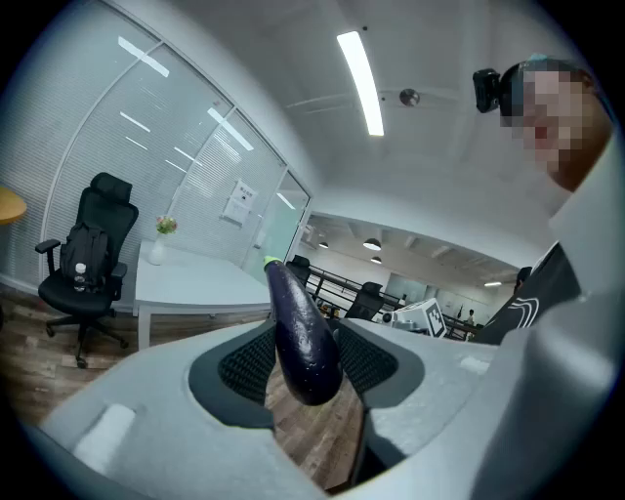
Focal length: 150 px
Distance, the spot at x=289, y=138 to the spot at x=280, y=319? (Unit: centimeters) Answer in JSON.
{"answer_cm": 264}
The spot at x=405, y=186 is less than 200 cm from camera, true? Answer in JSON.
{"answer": false}
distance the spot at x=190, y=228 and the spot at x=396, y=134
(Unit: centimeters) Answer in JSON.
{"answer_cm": 335}
